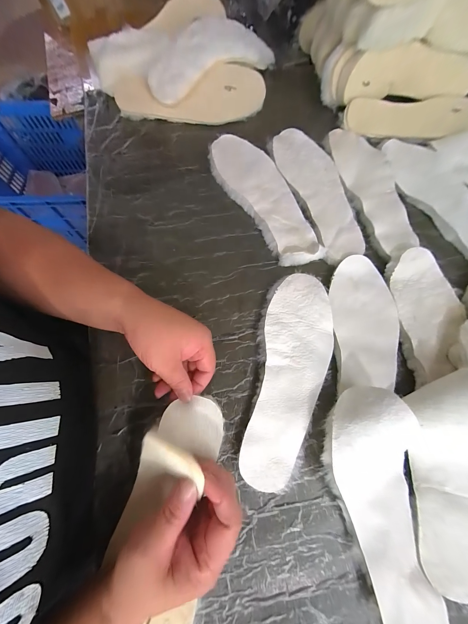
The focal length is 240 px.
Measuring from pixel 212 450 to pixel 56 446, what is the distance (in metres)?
0.136

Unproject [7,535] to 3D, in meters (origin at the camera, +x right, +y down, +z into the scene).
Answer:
(-0.149, 0.146, 0.155)

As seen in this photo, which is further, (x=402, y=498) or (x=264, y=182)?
(x=264, y=182)

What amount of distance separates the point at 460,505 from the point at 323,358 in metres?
0.205

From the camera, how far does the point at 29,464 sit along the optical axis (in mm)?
171

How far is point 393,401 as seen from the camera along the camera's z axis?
0.248 m

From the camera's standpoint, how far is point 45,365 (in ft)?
0.653

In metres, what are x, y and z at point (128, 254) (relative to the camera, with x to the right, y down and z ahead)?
(-0.164, -0.088, 0.367)

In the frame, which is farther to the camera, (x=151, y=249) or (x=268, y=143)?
(x=268, y=143)

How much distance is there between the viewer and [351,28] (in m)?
0.383

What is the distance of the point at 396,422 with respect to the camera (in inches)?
9.59

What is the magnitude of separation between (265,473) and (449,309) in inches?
13.15

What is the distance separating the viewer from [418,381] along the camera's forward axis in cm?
30.8

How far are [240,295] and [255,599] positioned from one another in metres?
0.341

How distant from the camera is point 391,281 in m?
0.349

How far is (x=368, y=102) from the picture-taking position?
440mm

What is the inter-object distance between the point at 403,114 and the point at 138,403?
68.3 cm

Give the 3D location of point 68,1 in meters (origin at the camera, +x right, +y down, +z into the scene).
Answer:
(-0.544, -1.023, 0.780)

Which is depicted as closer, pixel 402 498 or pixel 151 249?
pixel 402 498

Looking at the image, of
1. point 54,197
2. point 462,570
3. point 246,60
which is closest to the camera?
point 462,570

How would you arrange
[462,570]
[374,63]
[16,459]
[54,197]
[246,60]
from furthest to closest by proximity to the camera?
1. [54,197]
2. [246,60]
3. [374,63]
4. [462,570]
5. [16,459]

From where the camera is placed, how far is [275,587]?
24.8 centimetres

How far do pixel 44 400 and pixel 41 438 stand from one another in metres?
0.027
